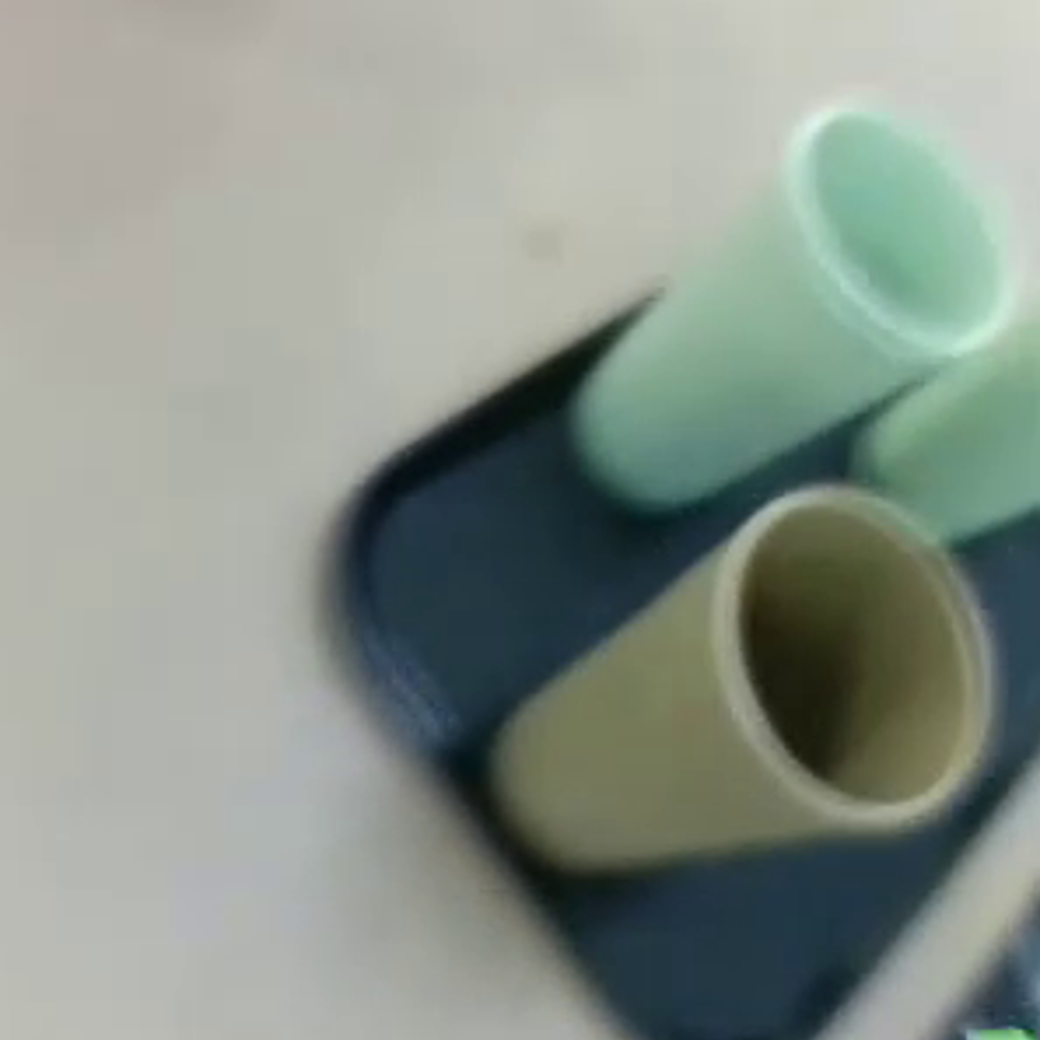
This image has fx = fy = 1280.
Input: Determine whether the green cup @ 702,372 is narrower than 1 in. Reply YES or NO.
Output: NO
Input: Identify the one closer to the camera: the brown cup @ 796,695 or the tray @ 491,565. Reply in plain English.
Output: From the camera's viewpoint, the closer of the brown cup @ 796,695 and the tray @ 491,565 is the brown cup.
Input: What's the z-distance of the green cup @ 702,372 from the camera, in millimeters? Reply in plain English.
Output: The green cup @ 702,372 appears at a camera distance of 422 mm.
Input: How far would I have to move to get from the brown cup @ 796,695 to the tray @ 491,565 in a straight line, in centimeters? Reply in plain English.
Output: The real-world distance between the brown cup @ 796,695 and the tray @ 491,565 is approximately 12.5 cm.
